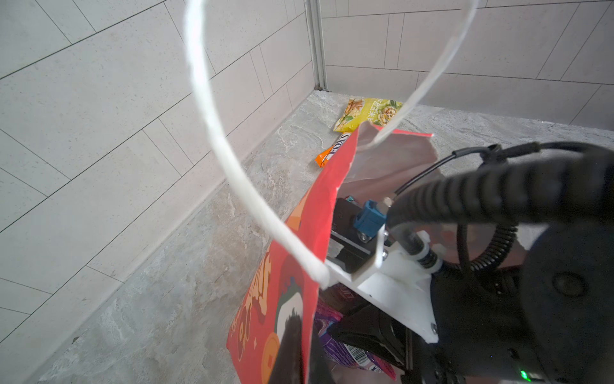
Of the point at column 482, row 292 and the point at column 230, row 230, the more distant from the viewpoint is the point at column 230, row 230.
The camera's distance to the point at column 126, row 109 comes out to 394mm.
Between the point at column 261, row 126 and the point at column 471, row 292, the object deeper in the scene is the point at column 261, row 126.
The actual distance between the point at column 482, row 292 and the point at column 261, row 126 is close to 625mm.
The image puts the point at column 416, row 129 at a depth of 528mm.
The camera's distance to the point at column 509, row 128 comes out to 466mm.
